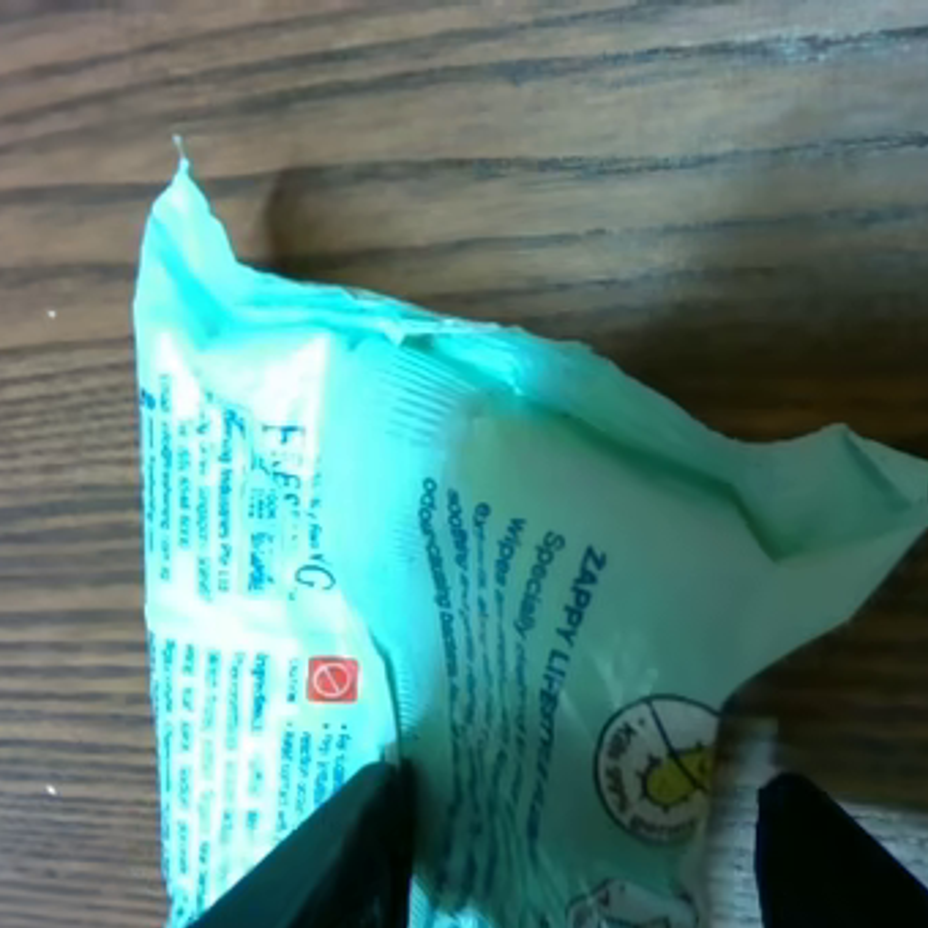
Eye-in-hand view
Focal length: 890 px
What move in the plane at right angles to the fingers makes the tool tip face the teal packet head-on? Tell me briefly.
Go 0.9 centimetres left and 3.3 centimetres up.
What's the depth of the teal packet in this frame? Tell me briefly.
7.6 centimetres.
